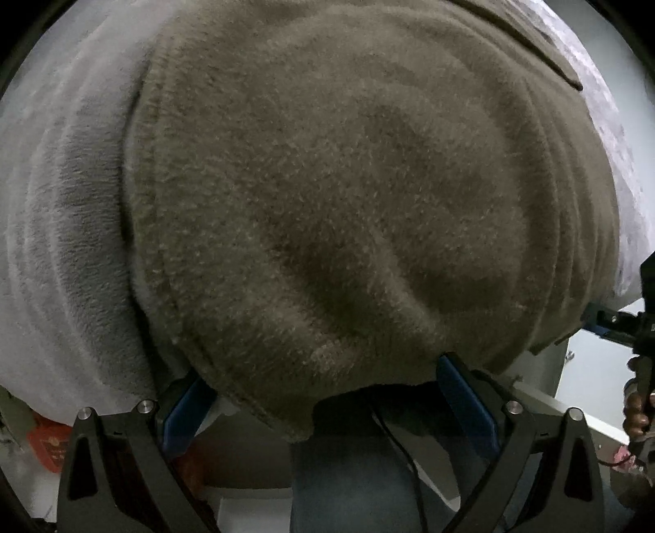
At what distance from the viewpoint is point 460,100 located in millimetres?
88

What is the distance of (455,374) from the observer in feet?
0.274

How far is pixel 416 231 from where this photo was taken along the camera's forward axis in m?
0.095

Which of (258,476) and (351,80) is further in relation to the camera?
(258,476)

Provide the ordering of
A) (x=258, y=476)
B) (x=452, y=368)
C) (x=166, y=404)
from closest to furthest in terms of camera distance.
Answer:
(x=166, y=404)
(x=452, y=368)
(x=258, y=476)

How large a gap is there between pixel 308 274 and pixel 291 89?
6.7 cm

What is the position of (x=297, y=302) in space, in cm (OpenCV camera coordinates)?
(-1.2, 0.9, 9.0)

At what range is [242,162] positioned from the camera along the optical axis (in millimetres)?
70

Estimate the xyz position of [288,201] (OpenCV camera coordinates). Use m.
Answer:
(-0.013, -0.024, 0.077)

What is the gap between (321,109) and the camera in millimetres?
73

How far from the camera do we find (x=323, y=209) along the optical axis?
7.9 centimetres

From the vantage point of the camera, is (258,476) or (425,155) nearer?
(425,155)

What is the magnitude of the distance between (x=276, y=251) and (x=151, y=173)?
0.051 meters

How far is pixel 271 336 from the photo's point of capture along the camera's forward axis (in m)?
0.084

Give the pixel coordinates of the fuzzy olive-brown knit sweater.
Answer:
(348, 197)

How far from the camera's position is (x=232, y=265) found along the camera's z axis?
0.253ft

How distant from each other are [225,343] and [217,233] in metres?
0.038

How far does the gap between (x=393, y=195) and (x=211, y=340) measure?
0.276ft
